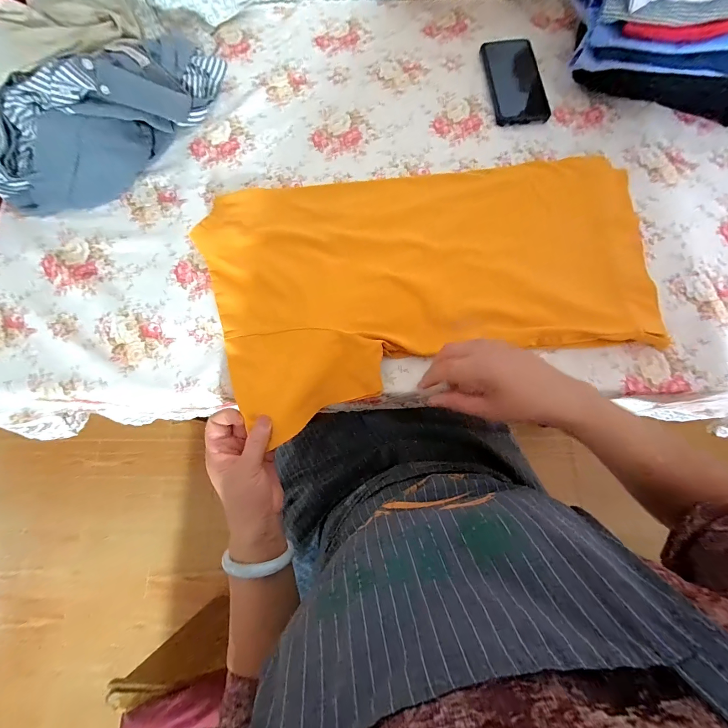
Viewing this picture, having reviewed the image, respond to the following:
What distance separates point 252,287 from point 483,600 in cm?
38.9

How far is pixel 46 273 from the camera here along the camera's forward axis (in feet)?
1.465

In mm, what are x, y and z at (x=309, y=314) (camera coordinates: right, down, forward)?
(-66, -61, 403)

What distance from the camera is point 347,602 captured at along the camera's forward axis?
0.793 ft

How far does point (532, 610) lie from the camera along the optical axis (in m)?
0.204

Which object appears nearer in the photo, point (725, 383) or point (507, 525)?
point (507, 525)

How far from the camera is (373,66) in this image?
52.0 centimetres

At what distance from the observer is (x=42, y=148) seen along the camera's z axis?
1.443 ft

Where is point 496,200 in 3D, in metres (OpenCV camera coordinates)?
(0.175, -0.216, 0.437)

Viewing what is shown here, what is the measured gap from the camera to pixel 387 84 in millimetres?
511

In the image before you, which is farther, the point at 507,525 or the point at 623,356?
the point at 623,356

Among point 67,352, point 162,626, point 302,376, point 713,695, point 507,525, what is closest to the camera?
point 713,695

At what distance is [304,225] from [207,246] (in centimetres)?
12.7

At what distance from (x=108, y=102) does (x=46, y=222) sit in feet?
0.616

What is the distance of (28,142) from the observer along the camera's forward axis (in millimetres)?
443

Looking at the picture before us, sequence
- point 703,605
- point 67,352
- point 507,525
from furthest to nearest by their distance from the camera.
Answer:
point 67,352 > point 507,525 > point 703,605

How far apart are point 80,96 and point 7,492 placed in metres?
1.322

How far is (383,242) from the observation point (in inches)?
16.88

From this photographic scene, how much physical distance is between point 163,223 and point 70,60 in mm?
188

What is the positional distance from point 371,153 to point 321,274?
21.4 centimetres

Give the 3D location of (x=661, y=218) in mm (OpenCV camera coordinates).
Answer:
(398, -194, 441)

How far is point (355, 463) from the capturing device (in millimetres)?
607

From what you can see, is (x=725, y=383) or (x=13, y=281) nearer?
(x=725, y=383)
